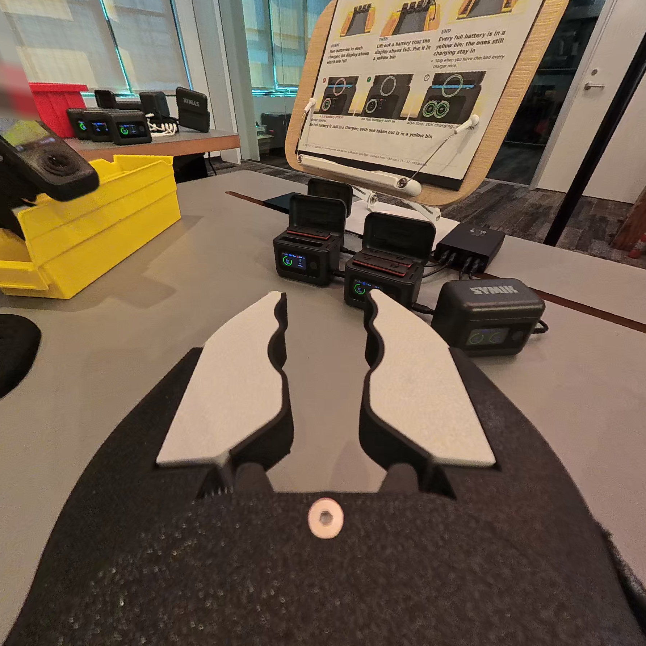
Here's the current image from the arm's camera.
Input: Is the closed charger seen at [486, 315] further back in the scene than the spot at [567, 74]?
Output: No
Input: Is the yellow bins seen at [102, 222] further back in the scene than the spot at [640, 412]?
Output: Yes
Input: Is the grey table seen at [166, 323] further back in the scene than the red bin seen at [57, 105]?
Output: No
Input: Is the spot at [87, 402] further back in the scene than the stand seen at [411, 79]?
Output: No
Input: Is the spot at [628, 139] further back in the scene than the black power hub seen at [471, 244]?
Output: Yes
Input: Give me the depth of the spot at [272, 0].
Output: About 3790 millimeters
